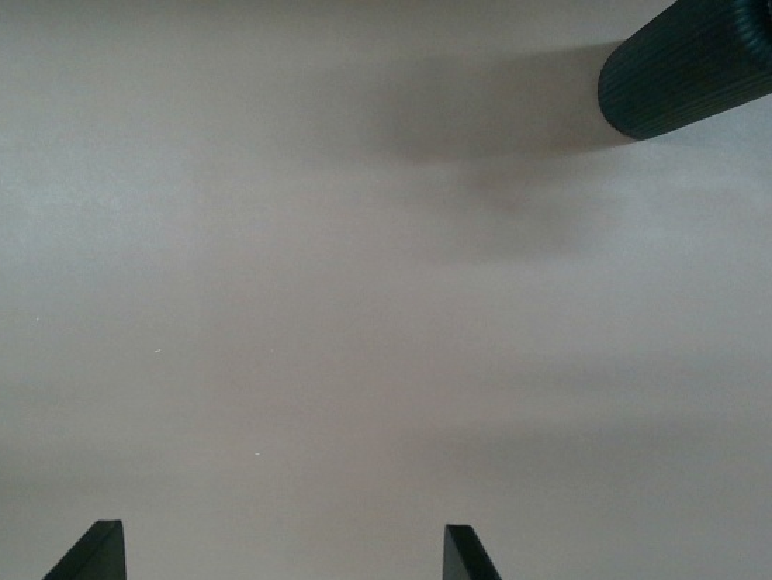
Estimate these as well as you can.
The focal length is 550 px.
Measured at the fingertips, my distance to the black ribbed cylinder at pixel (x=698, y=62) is four hundred thirty-two millimetres.
